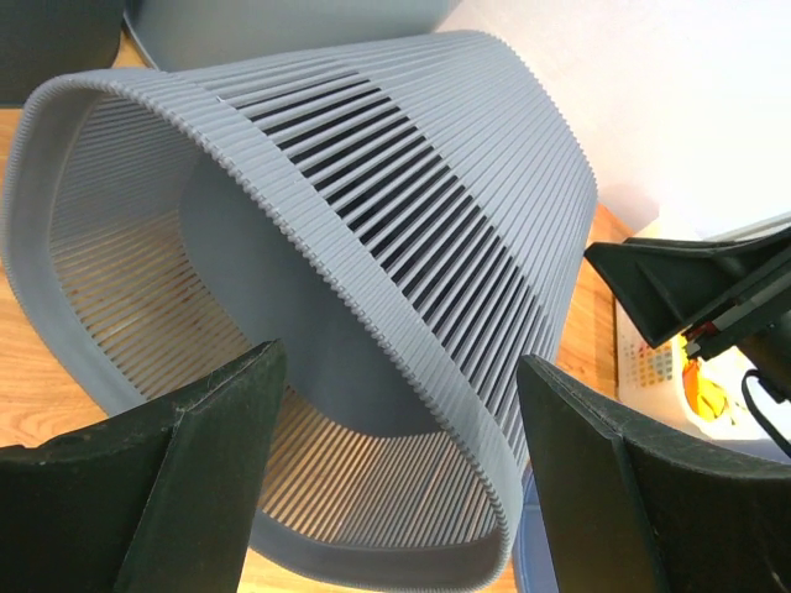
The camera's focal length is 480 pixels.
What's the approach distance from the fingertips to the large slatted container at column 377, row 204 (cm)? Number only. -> 4.1
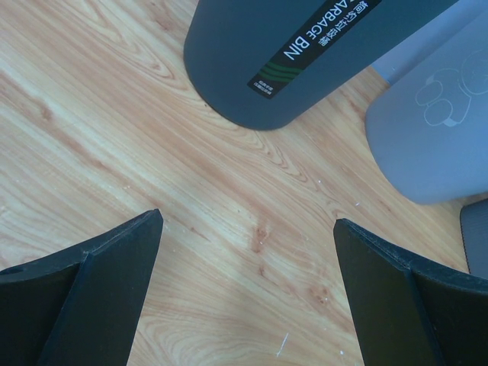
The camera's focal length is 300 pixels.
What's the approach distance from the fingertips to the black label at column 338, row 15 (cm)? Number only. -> 13.2
